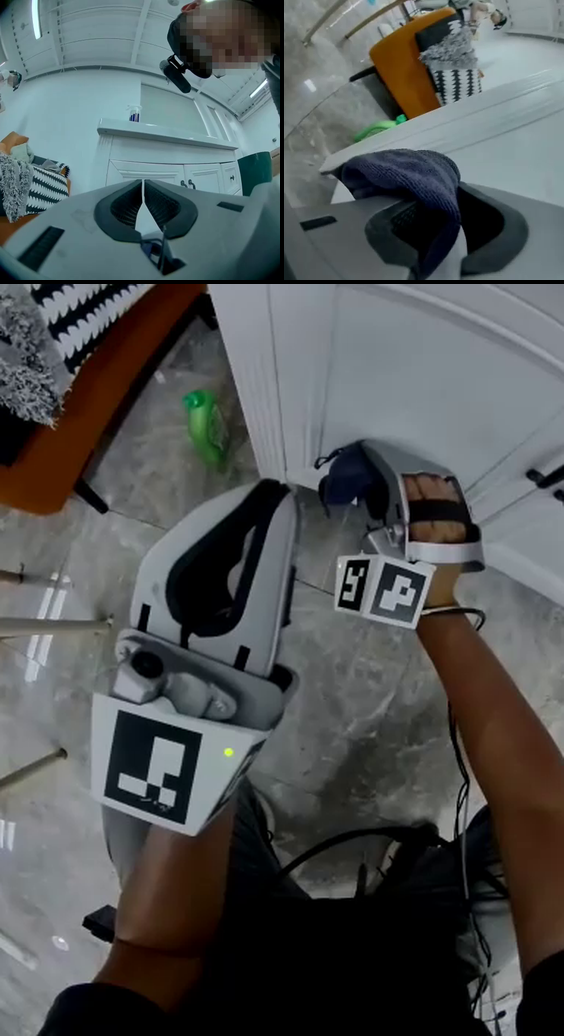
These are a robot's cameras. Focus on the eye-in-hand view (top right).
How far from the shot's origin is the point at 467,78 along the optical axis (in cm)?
44.8

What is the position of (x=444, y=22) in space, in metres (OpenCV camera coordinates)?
(0.053, -0.435, 0.326)

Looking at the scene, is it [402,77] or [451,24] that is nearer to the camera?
[451,24]

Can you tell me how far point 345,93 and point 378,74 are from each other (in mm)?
175

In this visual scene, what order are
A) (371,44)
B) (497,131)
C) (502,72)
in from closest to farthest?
(497,131)
(371,44)
(502,72)

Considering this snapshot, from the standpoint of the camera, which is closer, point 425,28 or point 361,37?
point 425,28

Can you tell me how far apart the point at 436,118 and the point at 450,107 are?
0.110ft

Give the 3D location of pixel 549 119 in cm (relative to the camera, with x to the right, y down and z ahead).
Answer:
(15.5, -2.0, 10.0)

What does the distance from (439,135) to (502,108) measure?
0.341 feet

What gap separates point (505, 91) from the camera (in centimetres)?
16.3

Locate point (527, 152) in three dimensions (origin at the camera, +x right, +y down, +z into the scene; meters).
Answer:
(0.109, 0.018, 0.101)

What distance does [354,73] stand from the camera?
59.5 cm

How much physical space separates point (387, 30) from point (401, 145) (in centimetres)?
135.4

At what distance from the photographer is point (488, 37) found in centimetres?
238.9

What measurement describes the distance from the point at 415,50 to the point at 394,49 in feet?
0.28

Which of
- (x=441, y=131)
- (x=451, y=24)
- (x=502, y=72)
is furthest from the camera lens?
(x=502, y=72)

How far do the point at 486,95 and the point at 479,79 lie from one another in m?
0.39

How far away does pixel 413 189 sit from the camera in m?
0.08

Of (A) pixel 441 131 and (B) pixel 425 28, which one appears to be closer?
(A) pixel 441 131

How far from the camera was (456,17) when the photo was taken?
0.31 metres

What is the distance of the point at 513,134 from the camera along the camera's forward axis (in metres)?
0.12

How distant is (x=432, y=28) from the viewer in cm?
34.2

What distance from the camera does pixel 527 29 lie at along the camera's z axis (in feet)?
4.87
